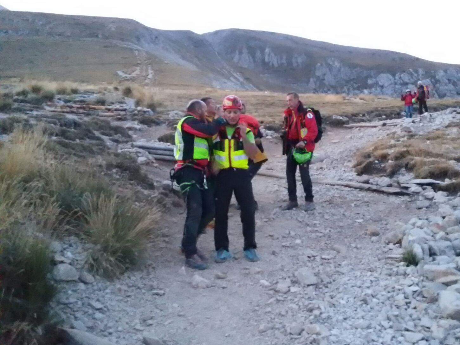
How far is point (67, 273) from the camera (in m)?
4.43
